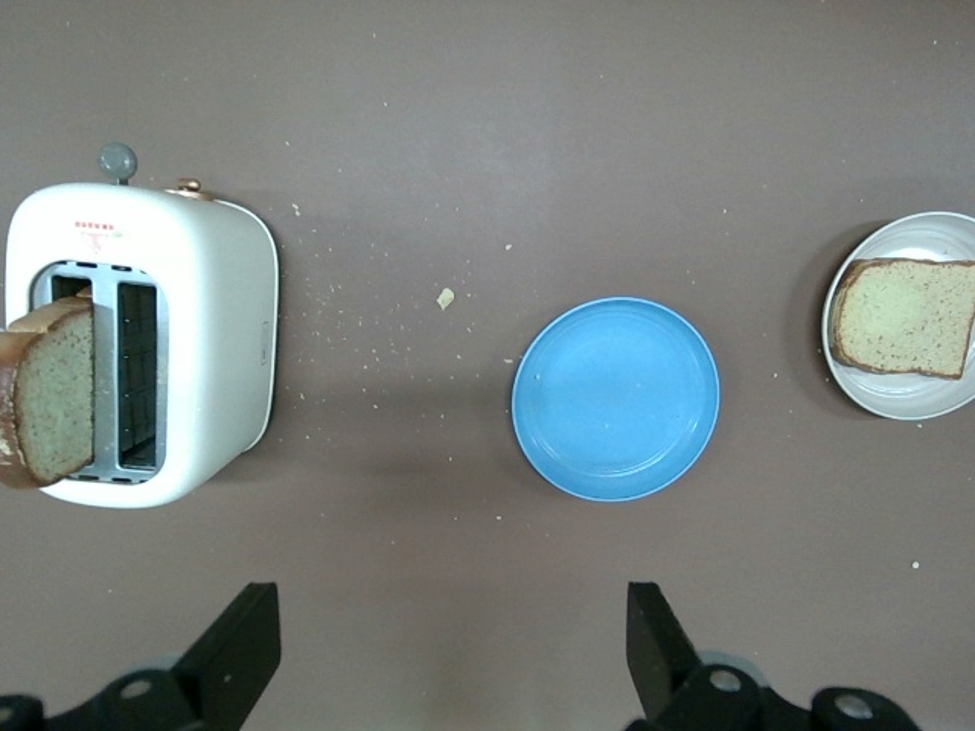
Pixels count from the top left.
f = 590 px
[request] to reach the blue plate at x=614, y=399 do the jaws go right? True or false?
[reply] true
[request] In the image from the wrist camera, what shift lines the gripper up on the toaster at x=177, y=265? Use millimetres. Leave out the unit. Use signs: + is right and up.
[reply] -196, 112
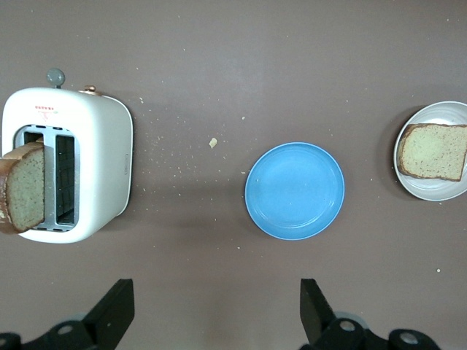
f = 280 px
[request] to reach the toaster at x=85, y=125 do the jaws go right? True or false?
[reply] false
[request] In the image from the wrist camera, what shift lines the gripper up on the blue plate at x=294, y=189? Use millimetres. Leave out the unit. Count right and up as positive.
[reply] 128, 4
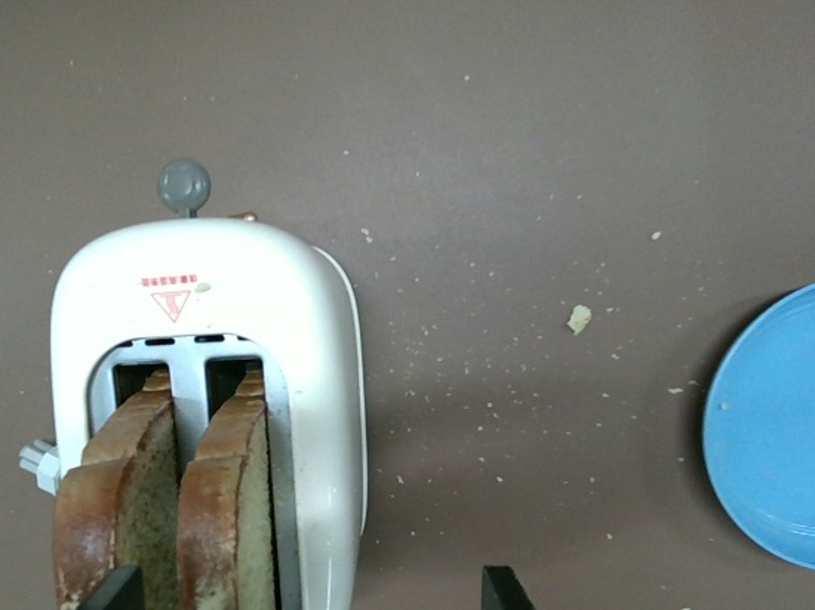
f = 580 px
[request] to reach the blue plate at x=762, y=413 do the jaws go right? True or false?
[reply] true
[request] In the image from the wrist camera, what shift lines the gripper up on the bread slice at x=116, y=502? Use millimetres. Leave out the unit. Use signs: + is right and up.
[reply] -65, 15
